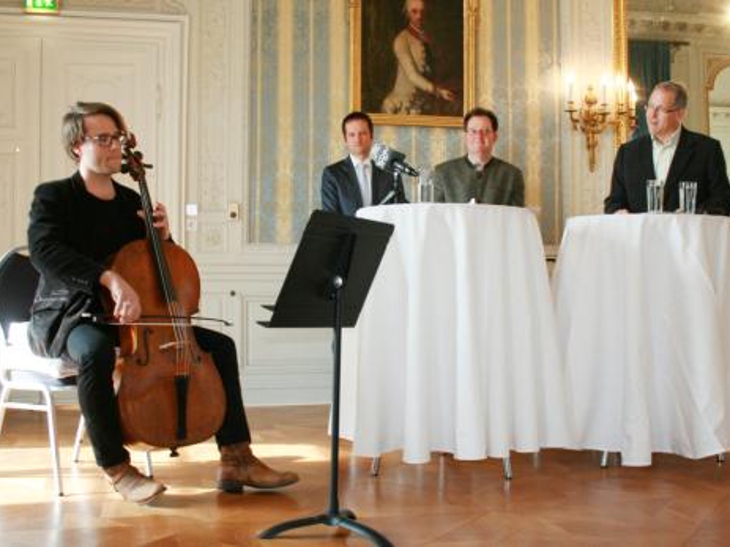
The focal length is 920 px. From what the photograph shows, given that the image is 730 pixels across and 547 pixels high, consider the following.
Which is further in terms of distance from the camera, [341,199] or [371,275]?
[341,199]

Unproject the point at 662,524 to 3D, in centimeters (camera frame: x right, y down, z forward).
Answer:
(86, 72, 264)

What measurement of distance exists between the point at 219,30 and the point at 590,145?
2.56 meters

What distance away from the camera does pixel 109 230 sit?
10.5ft

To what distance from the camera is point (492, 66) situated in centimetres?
617

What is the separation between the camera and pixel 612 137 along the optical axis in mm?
6219

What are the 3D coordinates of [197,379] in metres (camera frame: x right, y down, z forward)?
(-0.52, 0.33, 2.86)

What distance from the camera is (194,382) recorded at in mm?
2849

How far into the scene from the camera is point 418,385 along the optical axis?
10.4 feet

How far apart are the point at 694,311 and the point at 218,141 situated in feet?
11.0

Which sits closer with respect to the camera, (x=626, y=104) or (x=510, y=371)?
(x=510, y=371)

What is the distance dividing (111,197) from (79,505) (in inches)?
41.5

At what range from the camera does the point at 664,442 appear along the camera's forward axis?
347 cm

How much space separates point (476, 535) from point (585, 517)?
15.7 inches

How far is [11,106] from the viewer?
5.71 m

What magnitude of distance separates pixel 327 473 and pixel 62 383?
1021mm

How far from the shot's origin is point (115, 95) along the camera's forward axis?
19.0 ft

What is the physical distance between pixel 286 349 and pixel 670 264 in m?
2.98

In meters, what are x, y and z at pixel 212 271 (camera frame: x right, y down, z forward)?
(-0.96, -0.01, 5.78)

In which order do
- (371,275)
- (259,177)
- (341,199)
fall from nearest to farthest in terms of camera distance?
1. (371,275)
2. (341,199)
3. (259,177)

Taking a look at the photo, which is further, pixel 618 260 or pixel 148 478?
pixel 618 260

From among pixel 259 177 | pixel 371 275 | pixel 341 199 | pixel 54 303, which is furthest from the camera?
pixel 259 177

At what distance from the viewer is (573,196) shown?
6.24m
